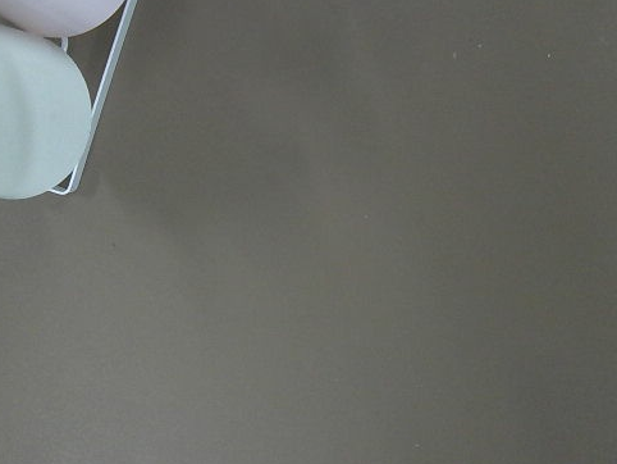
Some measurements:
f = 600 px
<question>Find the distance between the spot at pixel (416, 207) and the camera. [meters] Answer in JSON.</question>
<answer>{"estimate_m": 0.366}</answer>
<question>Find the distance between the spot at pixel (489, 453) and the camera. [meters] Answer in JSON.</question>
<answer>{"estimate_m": 0.396}</answer>
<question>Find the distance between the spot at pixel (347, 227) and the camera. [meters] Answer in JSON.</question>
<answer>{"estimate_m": 0.365}</answer>
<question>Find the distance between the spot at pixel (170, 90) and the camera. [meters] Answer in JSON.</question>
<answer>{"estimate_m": 0.344}</answer>
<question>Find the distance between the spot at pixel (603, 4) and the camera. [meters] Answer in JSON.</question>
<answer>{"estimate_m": 0.355}</answer>
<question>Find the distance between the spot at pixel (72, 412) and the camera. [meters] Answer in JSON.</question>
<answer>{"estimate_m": 0.370}</answer>
